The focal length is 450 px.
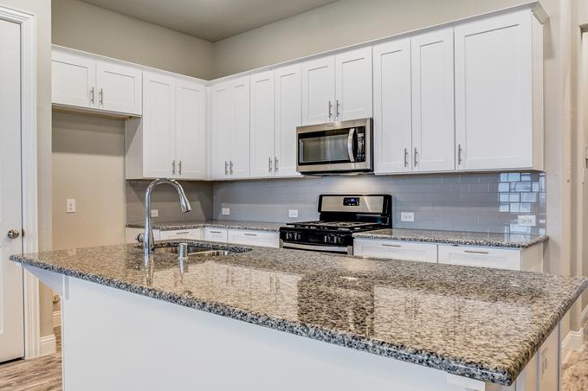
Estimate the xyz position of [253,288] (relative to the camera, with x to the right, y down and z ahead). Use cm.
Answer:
(-12, 28, 137)

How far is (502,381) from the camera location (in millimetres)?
709

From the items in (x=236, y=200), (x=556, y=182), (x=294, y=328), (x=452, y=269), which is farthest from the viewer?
(x=236, y=200)

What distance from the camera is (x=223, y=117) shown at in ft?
15.5

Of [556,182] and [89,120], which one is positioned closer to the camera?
[556,182]

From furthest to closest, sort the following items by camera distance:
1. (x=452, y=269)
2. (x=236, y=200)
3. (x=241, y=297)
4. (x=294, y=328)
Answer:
1. (x=236, y=200)
2. (x=452, y=269)
3. (x=241, y=297)
4. (x=294, y=328)

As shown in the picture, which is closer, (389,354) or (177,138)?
(389,354)

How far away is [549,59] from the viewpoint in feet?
9.95

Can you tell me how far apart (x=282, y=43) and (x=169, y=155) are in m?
1.62

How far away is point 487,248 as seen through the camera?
2733 millimetres

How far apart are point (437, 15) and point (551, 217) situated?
5.86 feet

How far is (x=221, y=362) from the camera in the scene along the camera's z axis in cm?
152

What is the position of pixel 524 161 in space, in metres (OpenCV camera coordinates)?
(1.48, -0.22, 2.85)

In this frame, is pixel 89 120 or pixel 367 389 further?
pixel 89 120

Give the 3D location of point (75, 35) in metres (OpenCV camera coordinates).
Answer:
(-1.96, -1.45, 4.17)

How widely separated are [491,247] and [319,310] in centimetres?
198

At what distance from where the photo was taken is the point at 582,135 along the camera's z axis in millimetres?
3394

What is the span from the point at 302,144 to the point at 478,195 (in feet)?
4.99

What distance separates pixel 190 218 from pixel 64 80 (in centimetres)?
192

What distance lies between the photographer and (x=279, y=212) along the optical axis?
470 centimetres

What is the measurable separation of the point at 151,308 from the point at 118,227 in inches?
115

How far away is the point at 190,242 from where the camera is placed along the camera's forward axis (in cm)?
260

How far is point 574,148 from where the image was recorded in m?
3.28
